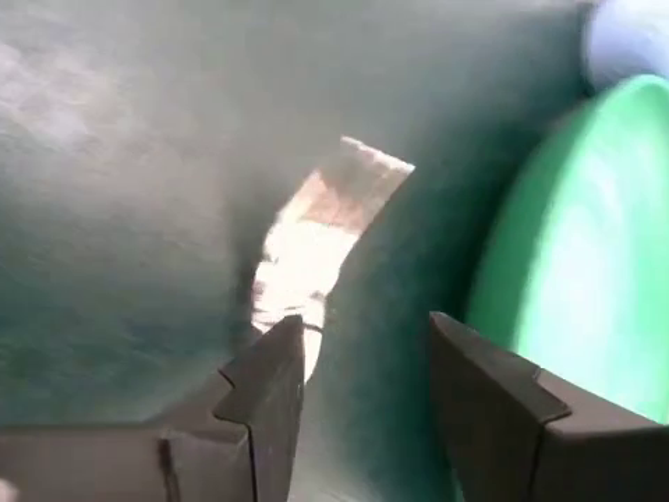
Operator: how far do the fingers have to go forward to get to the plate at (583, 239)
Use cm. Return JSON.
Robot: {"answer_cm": 13.1}
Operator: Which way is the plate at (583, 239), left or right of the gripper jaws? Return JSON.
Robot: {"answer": "right"}
